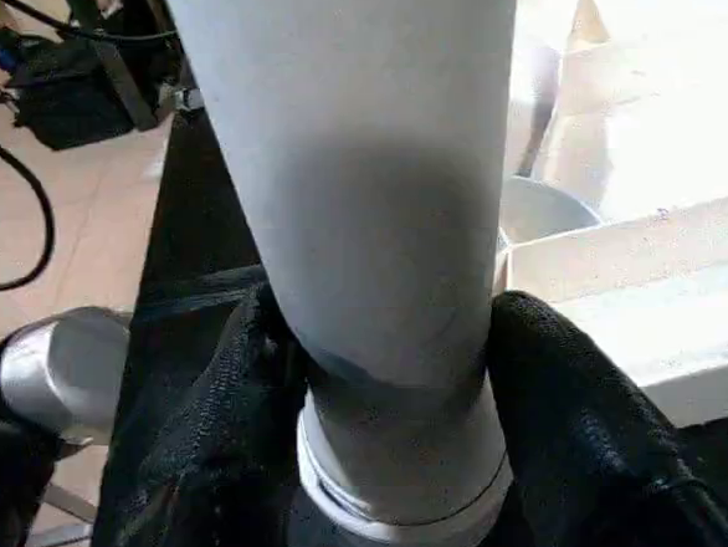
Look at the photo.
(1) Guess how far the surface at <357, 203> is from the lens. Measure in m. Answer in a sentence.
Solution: The camera is separated from the surface at <357, 203> by 0.063 metres.
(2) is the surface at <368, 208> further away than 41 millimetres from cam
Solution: yes
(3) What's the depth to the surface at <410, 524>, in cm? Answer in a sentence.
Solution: Looking through the camera, the surface at <410, 524> is about 11.7 centimetres away.
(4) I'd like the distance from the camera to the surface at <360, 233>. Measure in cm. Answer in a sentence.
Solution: The surface at <360, 233> appears at a camera distance of 6.6 centimetres.
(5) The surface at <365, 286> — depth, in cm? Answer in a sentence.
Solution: Along the camera's viewing axis, the surface at <365, 286> is 7.1 centimetres out.
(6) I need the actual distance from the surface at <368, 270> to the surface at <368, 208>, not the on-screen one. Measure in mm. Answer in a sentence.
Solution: The distance from the surface at <368, 270> to the surface at <368, 208> is 10 millimetres.
